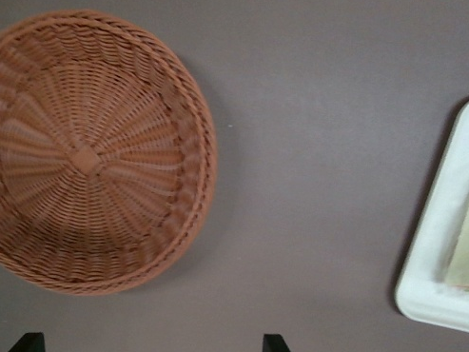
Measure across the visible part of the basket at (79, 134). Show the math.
Physical size ≈ 29.1 cm
Edge pixels: (71, 10), (89, 294)
Apparent size = √((89 − 71)² + (294 − 10)²) = 285 px
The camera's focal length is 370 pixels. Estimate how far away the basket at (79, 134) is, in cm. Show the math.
Distance = focal length × physical size / apparent size = 370 × 29.1 / 285 = 37.8 cm
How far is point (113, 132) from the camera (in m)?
0.414
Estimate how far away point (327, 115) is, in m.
0.407
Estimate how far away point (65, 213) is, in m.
0.437
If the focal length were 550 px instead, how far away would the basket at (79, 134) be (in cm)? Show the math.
Distance = focal length × physical size / apparent size = 550 × 29.1 / 285 = 56.2 cm
